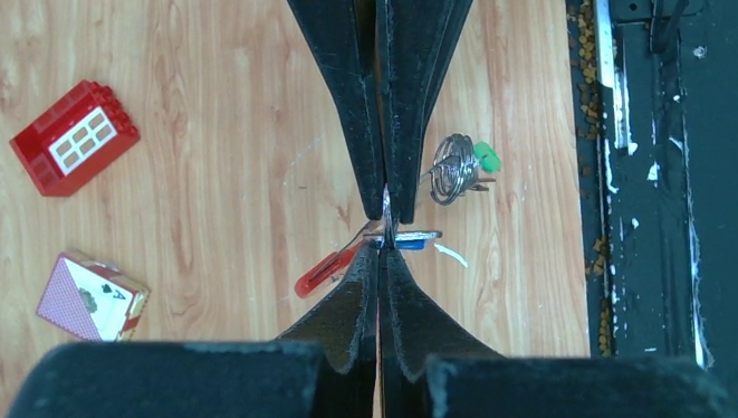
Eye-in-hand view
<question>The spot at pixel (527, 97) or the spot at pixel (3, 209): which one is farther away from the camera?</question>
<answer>the spot at pixel (3, 209)</answer>
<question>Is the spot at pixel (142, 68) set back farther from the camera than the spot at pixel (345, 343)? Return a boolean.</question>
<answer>true</answer>
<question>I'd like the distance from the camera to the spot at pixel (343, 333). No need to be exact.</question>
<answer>8 centimeters</answer>
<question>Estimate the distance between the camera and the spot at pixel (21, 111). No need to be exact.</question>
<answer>49 centimeters</answer>
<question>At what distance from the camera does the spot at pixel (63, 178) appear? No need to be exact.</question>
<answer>45 centimeters</answer>
